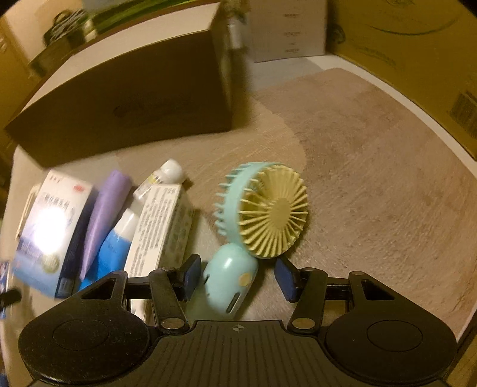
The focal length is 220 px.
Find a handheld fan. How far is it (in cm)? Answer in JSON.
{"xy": [262, 212], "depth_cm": 12.3}
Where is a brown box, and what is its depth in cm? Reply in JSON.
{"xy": [154, 79], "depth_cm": 17.2}
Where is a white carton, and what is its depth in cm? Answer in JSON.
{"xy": [159, 241], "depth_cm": 14.5}
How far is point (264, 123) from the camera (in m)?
0.237
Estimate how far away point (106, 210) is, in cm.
18.4
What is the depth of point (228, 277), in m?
0.118
